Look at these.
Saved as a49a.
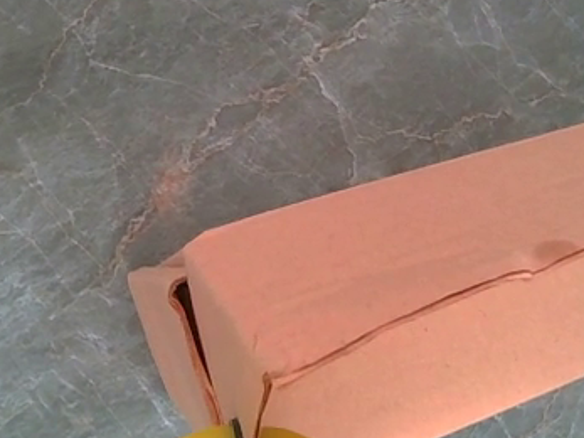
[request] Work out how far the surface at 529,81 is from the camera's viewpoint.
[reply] 247 mm.
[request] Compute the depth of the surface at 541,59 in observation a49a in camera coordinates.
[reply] 250 mm.
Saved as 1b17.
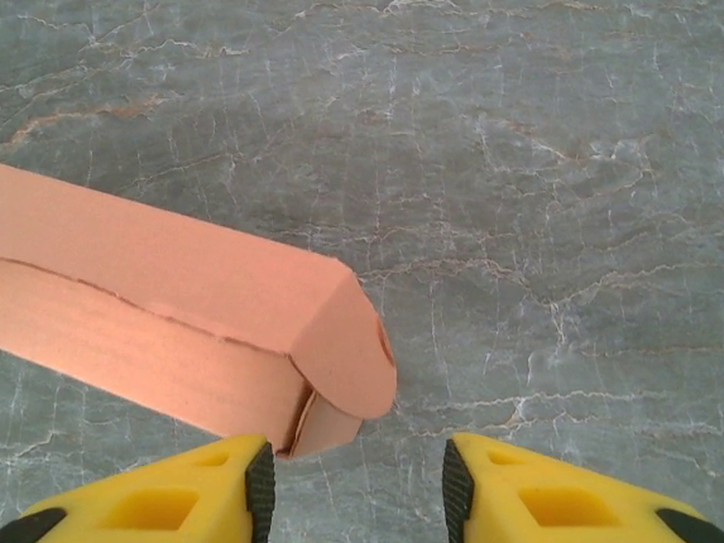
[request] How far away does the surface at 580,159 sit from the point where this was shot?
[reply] 234 mm.
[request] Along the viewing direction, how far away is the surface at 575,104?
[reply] 242 mm.
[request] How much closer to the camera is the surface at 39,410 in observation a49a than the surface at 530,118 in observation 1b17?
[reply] 53 mm.
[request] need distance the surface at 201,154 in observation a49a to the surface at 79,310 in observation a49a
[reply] 61 mm.
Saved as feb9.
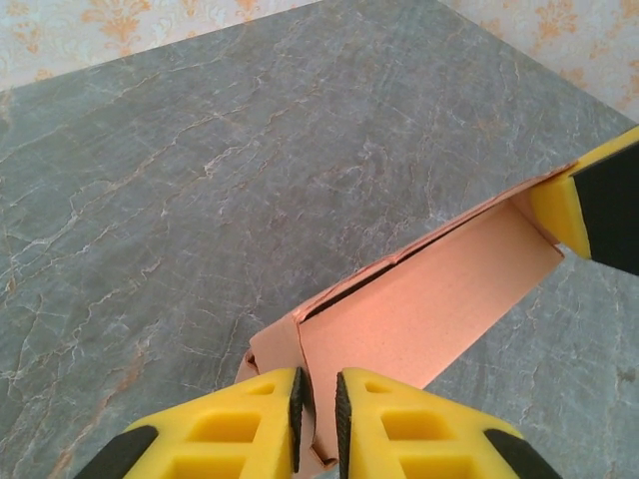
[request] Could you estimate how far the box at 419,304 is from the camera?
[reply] 140 mm.
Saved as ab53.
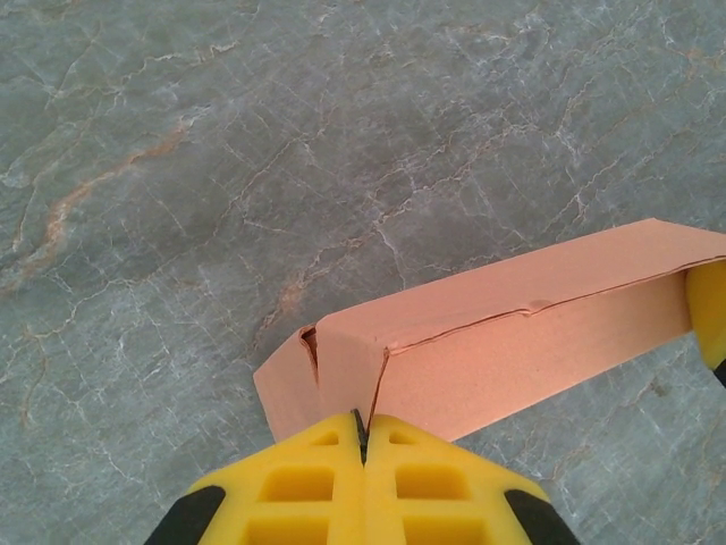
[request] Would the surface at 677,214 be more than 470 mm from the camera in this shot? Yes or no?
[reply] No.
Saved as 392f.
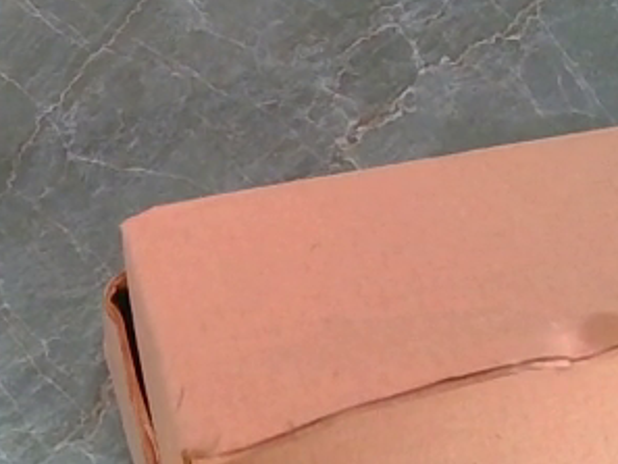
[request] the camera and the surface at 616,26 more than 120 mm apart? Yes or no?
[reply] Yes.
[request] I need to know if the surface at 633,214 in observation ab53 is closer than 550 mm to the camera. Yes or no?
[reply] Yes.
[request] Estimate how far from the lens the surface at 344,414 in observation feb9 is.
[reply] 75 mm.
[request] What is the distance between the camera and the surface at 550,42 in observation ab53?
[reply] 307 mm.
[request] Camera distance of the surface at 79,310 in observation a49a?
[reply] 194 mm.
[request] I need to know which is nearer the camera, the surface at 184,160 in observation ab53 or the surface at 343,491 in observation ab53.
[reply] The surface at 343,491 in observation ab53.
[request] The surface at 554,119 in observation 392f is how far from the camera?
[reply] 238 mm.
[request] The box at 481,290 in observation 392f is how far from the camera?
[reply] 96 mm.
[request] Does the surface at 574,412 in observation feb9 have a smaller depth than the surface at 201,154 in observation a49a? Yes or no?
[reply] No.
